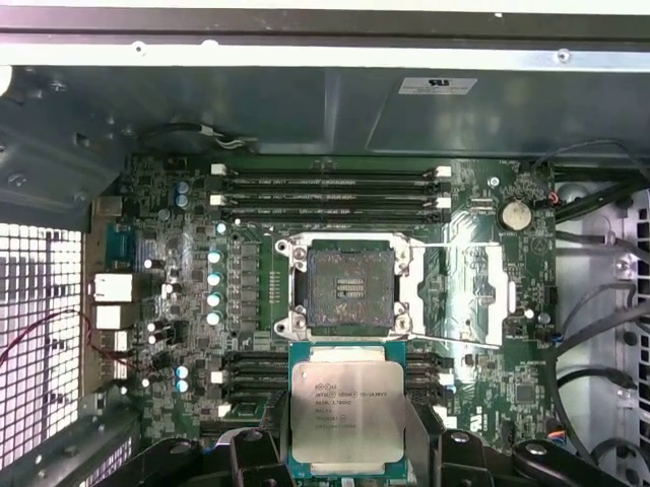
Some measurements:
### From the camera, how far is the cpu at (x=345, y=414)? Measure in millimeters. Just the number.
151

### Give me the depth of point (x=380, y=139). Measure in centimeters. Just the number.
24.5

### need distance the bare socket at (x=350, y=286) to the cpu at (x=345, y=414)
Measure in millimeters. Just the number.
129

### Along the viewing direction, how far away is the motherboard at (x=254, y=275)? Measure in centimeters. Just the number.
27.3

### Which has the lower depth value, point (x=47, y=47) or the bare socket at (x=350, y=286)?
point (x=47, y=47)

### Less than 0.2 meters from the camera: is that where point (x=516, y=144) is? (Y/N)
N

